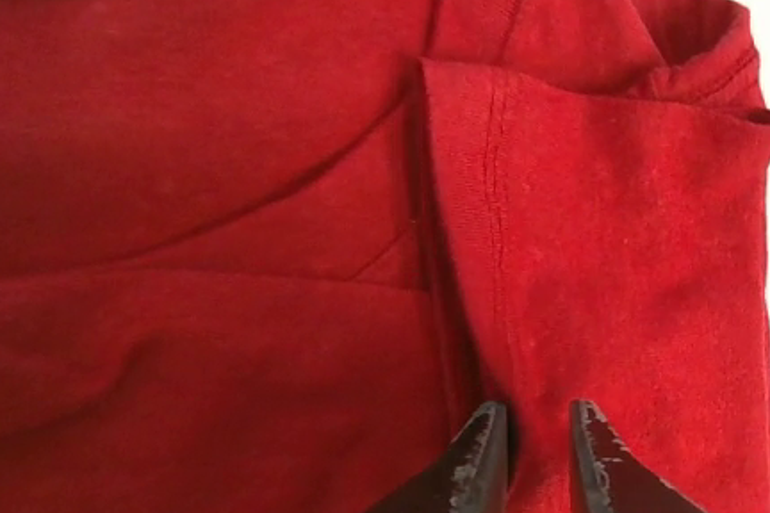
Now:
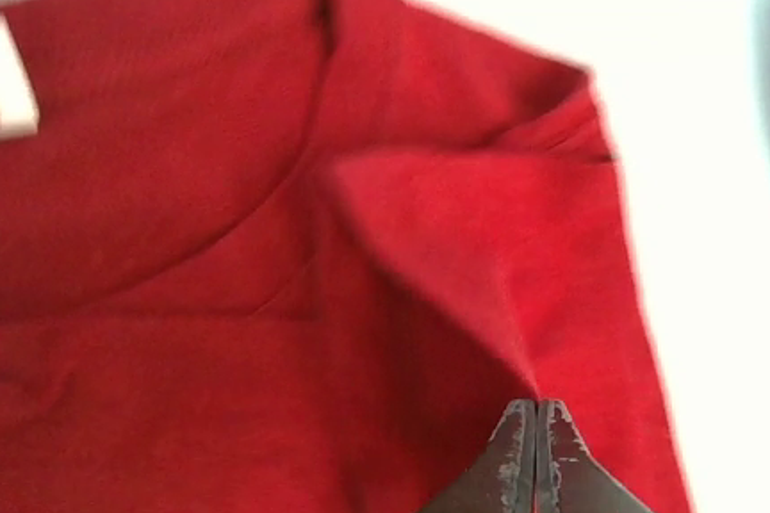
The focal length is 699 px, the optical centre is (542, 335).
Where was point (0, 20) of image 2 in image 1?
out of view
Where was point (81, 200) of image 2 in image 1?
[151, 103]
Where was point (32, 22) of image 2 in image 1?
out of view
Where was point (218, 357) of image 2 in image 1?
[315, 329]
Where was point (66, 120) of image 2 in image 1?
out of view
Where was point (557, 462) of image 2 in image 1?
on the gripper
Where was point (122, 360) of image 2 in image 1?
[196, 328]
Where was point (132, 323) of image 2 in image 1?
[211, 278]
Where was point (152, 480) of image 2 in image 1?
[230, 490]
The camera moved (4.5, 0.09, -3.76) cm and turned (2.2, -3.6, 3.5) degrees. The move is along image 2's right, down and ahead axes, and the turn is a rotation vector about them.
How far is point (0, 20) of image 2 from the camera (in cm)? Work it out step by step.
In image 1: out of view, so can't triangulate
Depth ≈ 14.5 cm
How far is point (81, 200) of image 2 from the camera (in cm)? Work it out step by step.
In image 1: (151, 103)
Lens distortion: small
Corrected for the turn = (151, 103) rotated by (-2.2, 3.6, -3.5) degrees = (199, 161)
Parallax in x = 199 − 81 = 118 px
Pixels from centre = 199 − 542 = -343 px
Depth = (focal length × move right − pixels from centre × move ahead) / parallax = (699 × 4.5 − (-343) × (-3.76)) / 118 = (3145.5 − 1289.68) / 118 = 1855.82 / 118 = 15.7 cm
